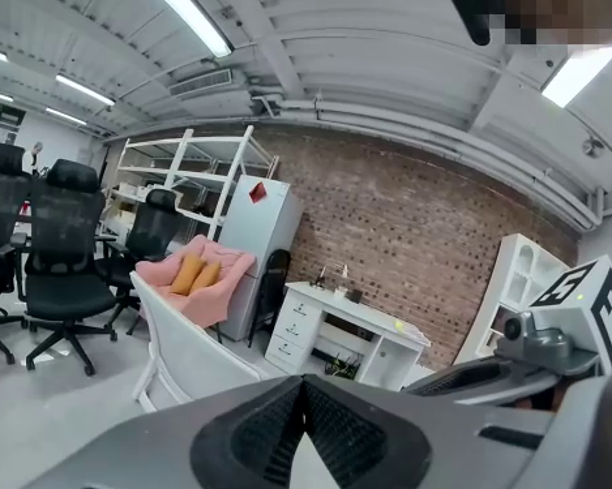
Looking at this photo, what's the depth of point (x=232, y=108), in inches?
The camera is 97.0 in from point (x=232, y=108).

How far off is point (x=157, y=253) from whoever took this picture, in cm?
It's about 149.7 cm away.

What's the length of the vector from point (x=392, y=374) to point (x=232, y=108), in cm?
About 371.3 cm apart.

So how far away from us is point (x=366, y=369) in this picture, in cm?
129.6 cm.

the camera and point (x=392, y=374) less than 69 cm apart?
No.

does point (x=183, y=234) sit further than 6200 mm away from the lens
No.

